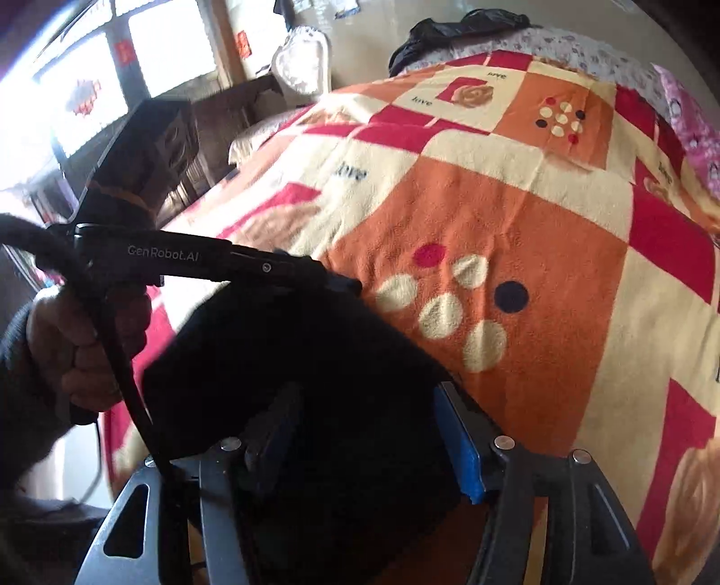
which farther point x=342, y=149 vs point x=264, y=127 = point x=264, y=127
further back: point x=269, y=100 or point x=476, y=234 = point x=269, y=100
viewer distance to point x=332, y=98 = 59.3 centimetres
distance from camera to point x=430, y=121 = 48.1 centimetres
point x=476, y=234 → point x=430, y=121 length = 43.9 centimetres
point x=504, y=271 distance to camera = 20.2 centimetres
